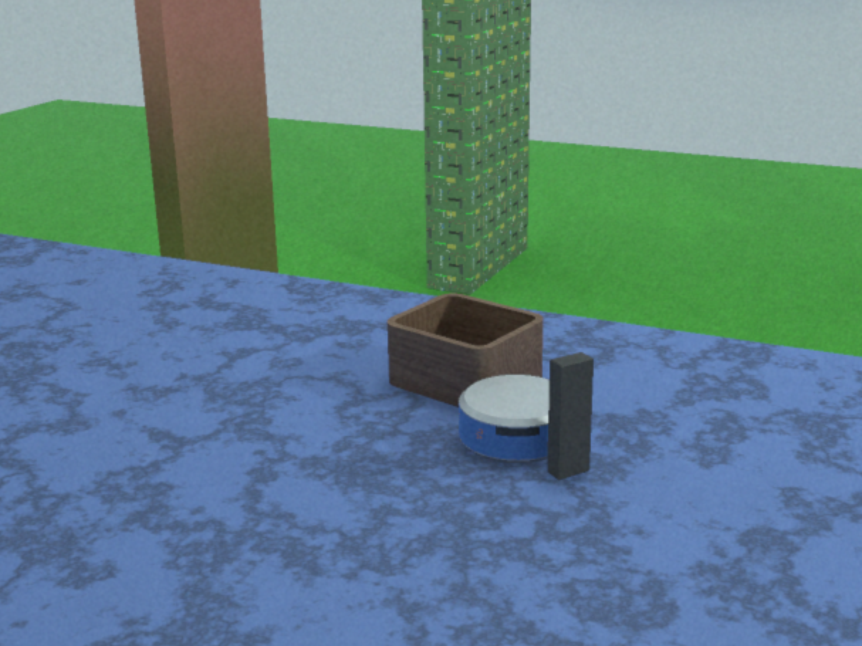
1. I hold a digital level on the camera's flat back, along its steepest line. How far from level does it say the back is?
about 69 deg
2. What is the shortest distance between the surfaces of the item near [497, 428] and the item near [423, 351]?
about 9 mm
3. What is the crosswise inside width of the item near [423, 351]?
about 81 mm
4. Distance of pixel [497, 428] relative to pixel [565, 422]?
about 53 mm
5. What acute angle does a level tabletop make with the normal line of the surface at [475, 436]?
about 0 deg
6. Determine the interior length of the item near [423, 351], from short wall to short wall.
about 92 mm
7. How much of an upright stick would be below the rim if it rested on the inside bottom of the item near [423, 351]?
about 47 mm
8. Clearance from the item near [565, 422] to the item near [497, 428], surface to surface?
about 13 mm
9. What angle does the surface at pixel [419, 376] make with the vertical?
about 0 deg
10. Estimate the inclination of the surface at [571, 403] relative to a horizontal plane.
about 90 deg
